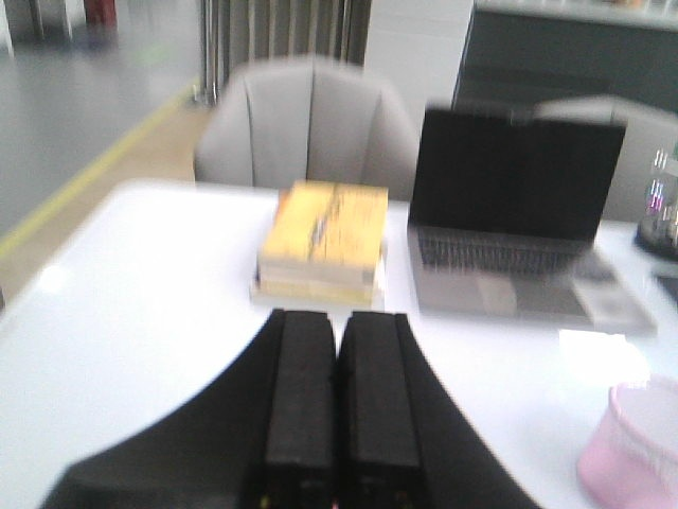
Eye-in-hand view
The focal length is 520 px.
What's the difference between how far the surface at (351,148) is and how far the surface at (647,277) is from the camera (millimetres)?
355

What's the difference between how far the surface at (284,112) is and how far the surface at (427,252) is from the camera (millimetres)?
348

What's the difference between how far the surface at (561,193) is and how far the surface at (59,363) is from the camera (millimetres)?
272

Distance between the surface at (623,188) and the surface at (647,277) please
(in millimetres)
357

How far away does the surface at (623,188) sit from the point where this was shot (millimetres)?
1084

